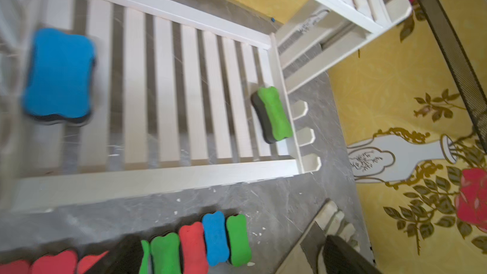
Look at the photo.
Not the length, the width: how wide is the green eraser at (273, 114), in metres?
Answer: ~0.036 metres
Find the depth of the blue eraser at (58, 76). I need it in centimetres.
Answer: ~15.0 centimetres
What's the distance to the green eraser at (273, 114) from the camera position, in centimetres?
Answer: ~25.5 centimetres
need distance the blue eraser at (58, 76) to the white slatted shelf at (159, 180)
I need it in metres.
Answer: ~0.108 metres
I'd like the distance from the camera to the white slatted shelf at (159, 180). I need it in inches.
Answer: ~6.9 inches
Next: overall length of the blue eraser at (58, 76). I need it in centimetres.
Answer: ~7.0 centimetres
